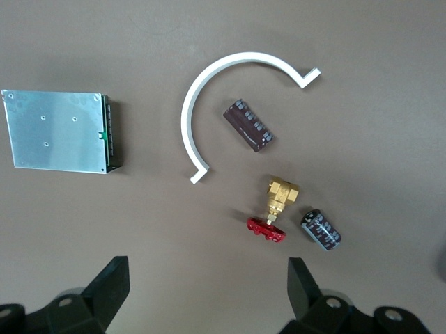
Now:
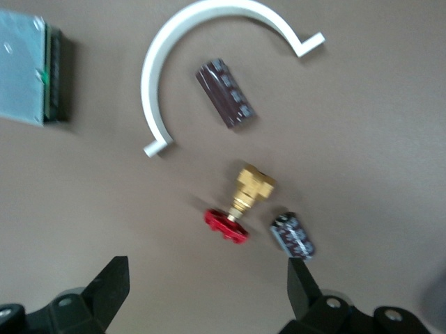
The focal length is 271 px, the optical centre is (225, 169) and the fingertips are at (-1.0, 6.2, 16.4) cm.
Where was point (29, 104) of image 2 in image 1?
[95, 159]
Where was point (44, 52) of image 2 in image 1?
[103, 117]
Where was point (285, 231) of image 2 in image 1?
[314, 225]
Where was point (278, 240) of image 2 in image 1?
[310, 234]
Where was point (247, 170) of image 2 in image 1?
[275, 182]
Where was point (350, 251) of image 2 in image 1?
[369, 233]
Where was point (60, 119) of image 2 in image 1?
[115, 165]
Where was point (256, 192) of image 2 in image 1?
[285, 198]
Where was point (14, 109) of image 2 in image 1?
[82, 164]
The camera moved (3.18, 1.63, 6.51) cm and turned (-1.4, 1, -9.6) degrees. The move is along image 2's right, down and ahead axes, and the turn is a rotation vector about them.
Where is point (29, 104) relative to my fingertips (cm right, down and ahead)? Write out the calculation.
Same point in image 1: (95, 159)
Lens distortion: small
Without the rotation = (95, 159) rotated by (1.4, -1, 9.6) degrees = (93, 130)
Shift in x = 93 - 29 = 64 px
Pixels from centre = 93 - 225 = -132 px
Depth = (focal length * move right - pixels from centre * move ahead) / shift = (271 * 3.18 - (-132) * 6.51) / 64 = (861.78 - (-859.32)) / 64 = 1721.1 / 64 = 26.9 cm
Right of the camera: about -19.7 cm
Down from the camera: about -6.6 cm
Offset = (right, down, depth) - fingertips = (-19.7, -6.6, 26.9) - (-1.0, 6.2, 16.4) = (-18.7, -12.8, 10.5) cm
Would closing now pinch that exact spot? no
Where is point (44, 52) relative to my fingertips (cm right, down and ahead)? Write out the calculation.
Same point in image 1: (103, 117)
Lens distortion: small
Without the rotation = (103, 117) rotated by (1.4, -1, 9.6) degrees = (108, 89)
Shift in x = 108 - 44 = 64 px
Pixels from centre = 108 - 225 = -117 px
Depth = (focal length * move right - pixels from centre * move ahead) / shift = (271 * 3.18 - (-117) * 6.51) / 64 = (861.78 - (-761.67)) / 64 = 1623.45 / 64 = 25.4 cm
Right of the camera: about -17.1 cm
Down from the camera: about -11.1 cm
Offset = (right, down, depth) - fingertips = (-17.1, -11.1, 25.4) - (-1.0, 6.2, 16.4) = (-16.1, -17.3, 9.0) cm
Would closing now pinch that exact spot? no
